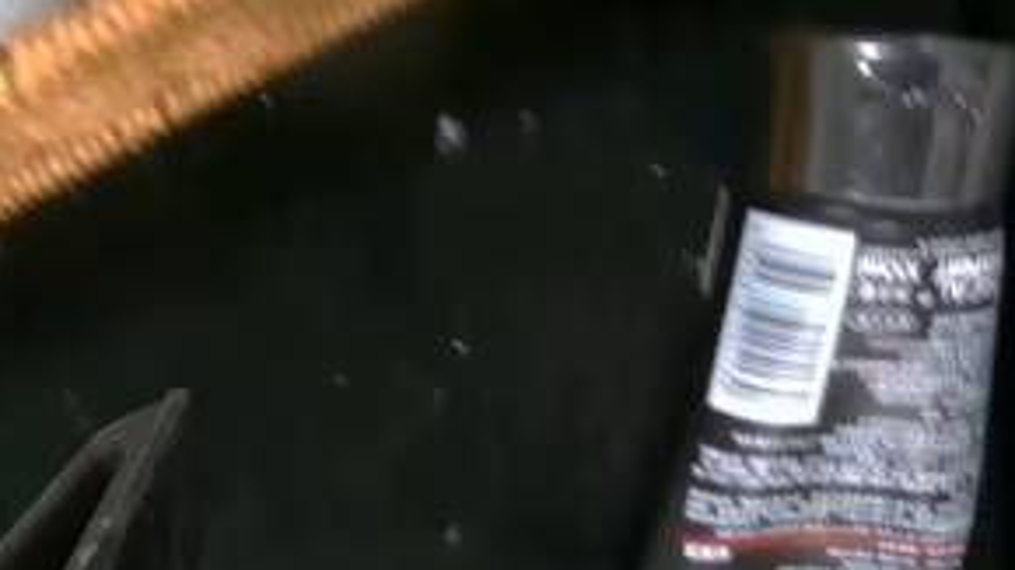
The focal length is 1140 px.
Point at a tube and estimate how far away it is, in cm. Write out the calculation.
Position in the image: (848, 354)
Edge pixels: (716, 347), (990, 383)
Apparent span = sqrt((990 - 716)^2 + (383 - 347)^2) = 276 px
Actual span: about 5.0 cm
Depth = focal length * actual span / apparent span = 1140 * 5.0 / 276 = 20.7 cm
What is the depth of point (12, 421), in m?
0.223
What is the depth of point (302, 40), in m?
0.210
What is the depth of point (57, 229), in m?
0.219
